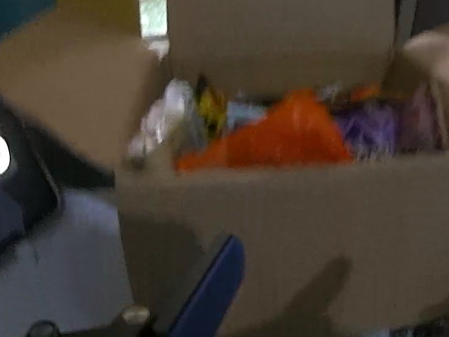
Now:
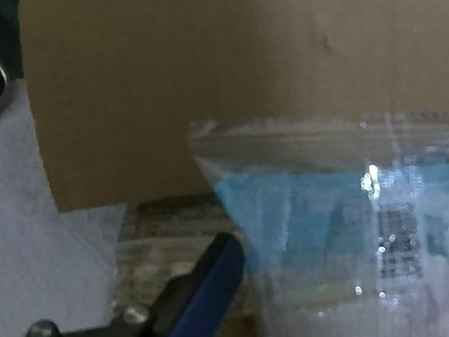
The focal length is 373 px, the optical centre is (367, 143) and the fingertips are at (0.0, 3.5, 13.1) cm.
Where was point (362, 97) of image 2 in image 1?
[376, 291]
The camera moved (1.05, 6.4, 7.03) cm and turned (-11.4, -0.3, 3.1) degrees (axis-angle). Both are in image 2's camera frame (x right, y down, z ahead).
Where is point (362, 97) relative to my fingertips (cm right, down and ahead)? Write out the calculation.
Same point in image 1: (376, 291)
Lens distortion: too large to triangulate
Depth by eye: about 15.5 cm
Right of the camera = (x - centre x) * depth / focal length = (362 - 367) * 15.5 / 373 = -0.2 cm
Down from the camera = (y - centre y) * depth / focal length = (97 - 143) * 15.5 / 373 = -1.9 cm
Offset = (right, down, depth) - fingertips = (-0.2, -1.9, 15.5) - (0.0, 3.5, 13.1) = (-0.2, -5.4, 2.4) cm
Would closing now pinch that exact spot? no
